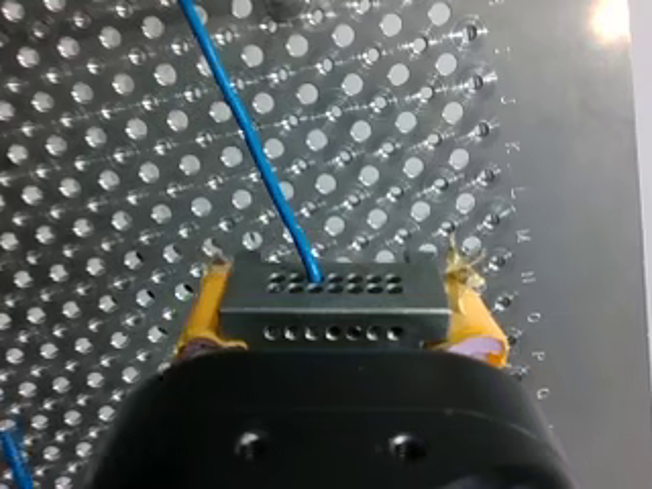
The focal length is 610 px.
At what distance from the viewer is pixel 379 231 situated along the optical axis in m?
0.295

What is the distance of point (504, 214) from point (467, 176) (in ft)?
0.093

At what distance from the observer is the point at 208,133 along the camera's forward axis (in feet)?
0.927

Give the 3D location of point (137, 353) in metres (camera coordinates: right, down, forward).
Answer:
(-0.097, 0.056, 0.316)

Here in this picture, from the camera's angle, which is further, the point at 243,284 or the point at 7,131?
the point at 7,131

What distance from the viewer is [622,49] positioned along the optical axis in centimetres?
27.1

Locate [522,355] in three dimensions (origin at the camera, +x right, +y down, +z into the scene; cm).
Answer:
(10.2, 5.8, 31.7)

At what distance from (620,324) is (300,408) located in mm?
274

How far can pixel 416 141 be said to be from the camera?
279 millimetres

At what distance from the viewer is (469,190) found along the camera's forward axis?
0.291m

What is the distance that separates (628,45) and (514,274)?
0.374 feet

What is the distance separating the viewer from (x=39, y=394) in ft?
1.081

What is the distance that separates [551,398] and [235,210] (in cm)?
19.1

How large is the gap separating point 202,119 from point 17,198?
101 mm

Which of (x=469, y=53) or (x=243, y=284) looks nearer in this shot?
(x=243, y=284)

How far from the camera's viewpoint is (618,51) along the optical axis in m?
0.271

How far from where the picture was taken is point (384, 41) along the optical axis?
26.6 centimetres

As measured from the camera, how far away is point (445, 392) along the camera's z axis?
0.080 metres

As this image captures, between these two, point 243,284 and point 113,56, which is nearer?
point 243,284

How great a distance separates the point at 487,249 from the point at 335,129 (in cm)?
9.7

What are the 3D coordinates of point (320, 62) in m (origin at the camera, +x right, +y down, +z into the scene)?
(-0.002, -0.079, 0.270)
